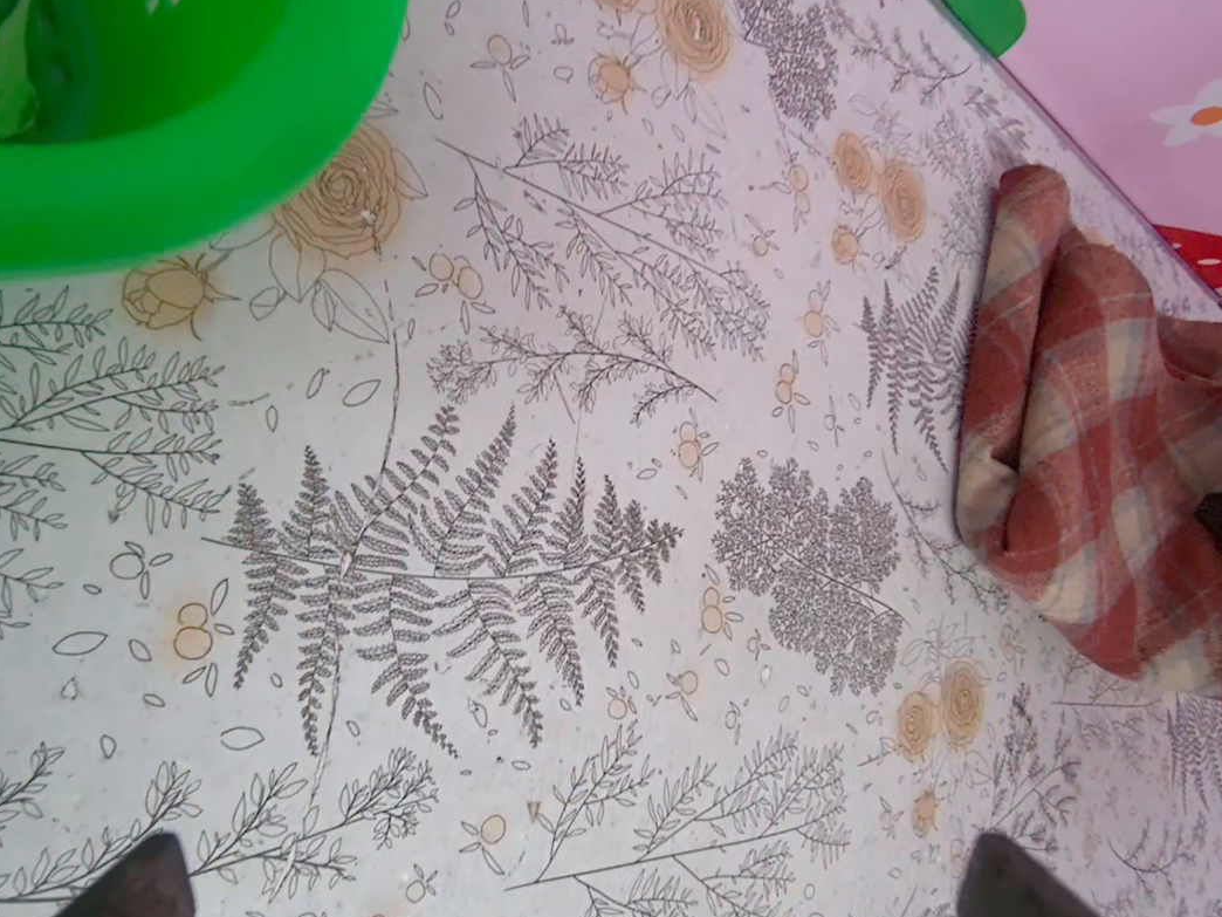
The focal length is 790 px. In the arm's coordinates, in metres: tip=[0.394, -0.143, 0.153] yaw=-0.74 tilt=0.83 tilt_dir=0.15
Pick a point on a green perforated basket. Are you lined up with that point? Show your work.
Green perforated basket: at (219, 22)
Spot straight below the gripper: (272, 699)
Error right in the picture ≈ -0.031 m
Error up in the picture ≈ 0.139 m
Picture right, in the arm's axes = (cos(yaw), sin(yaw)) = (cos(-0.74), sin(-0.74)) = (0.738, -0.674)
Picture up, in the arm's axes = (-sin(yaw), cos(yaw)) = (0.674, 0.738)
Move = error right × picture right + error up × picture up = -0.031 × (0.738, -0.674) + 0.139 × (0.674, 0.738) = (0.071, 0.123) m
Target = tip + move = (0.394, -0.143) + (0.071, 0.123) = (0.465, -0.020) m
Distance to move = √(0.071² + 0.123²) = 0.142 m
Lined up (within 0.02 m)? 0.142 ≥ 0.02, so no
